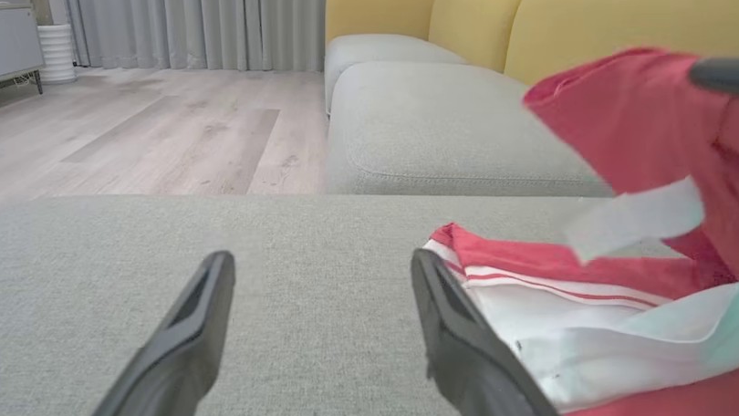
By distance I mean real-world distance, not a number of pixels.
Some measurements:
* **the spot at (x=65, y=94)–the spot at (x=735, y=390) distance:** 306 centimeters
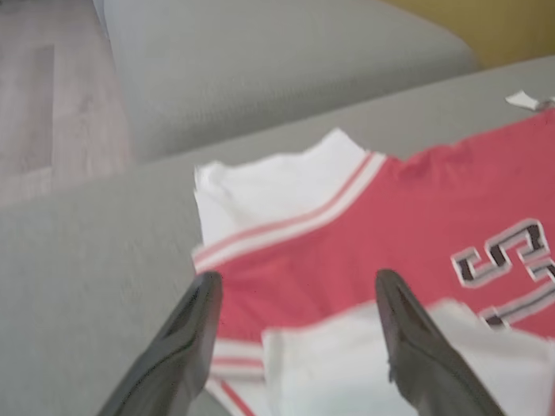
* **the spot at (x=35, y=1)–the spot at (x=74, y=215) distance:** 316 centimeters
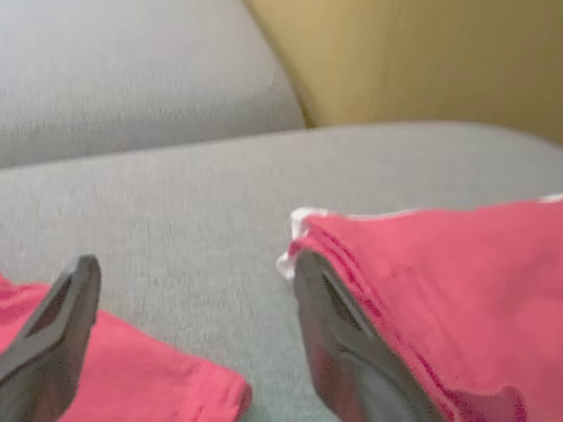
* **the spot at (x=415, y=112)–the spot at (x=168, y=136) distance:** 23 centimeters
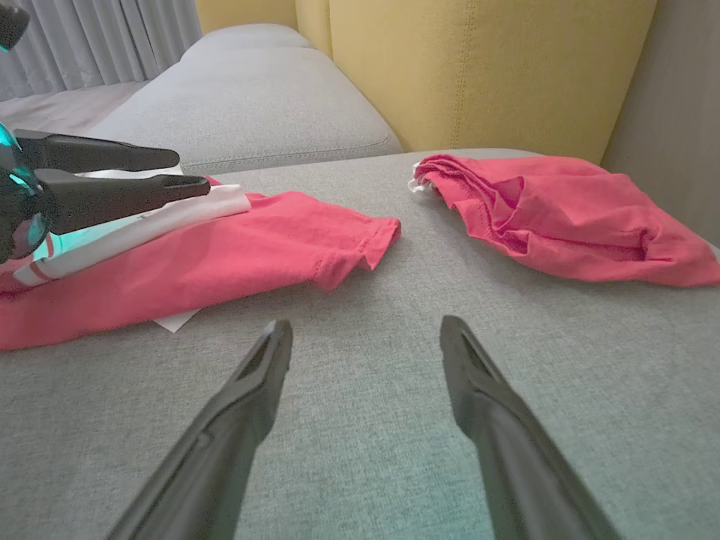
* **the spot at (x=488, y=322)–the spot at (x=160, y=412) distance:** 16 centimeters
